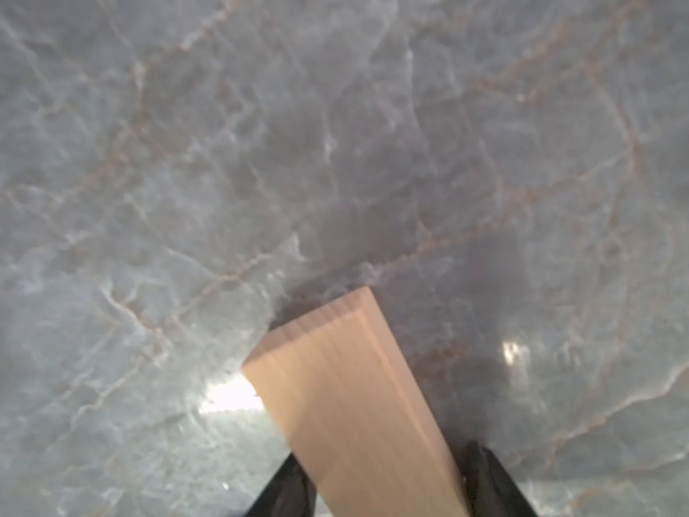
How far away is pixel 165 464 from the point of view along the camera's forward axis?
0.345ft

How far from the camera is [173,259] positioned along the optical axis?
0.089m

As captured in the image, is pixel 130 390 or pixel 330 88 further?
pixel 130 390

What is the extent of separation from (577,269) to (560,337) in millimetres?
16

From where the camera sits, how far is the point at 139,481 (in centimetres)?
10.8

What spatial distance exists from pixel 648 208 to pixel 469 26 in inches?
2.03

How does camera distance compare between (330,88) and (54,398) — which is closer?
(330,88)

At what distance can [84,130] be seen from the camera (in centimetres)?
8.4

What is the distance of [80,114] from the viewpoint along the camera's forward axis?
8.3 centimetres

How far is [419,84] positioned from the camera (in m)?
0.071

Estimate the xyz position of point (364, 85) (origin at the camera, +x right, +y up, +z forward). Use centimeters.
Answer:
(0.5, 3.2, 7.3)

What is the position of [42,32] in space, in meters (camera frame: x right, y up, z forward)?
(-0.060, 0.042, 0.080)

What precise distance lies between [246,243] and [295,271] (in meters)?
0.013

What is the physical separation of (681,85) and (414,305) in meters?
0.067

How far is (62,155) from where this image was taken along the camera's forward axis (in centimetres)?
8.6

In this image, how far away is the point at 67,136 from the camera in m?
0.085

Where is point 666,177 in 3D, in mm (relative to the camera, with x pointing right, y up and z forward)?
(68, 16, 67)

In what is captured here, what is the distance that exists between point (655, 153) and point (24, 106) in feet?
0.434

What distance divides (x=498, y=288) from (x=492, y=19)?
0.051m

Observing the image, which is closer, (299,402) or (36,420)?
(299,402)

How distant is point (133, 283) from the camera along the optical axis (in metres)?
0.092
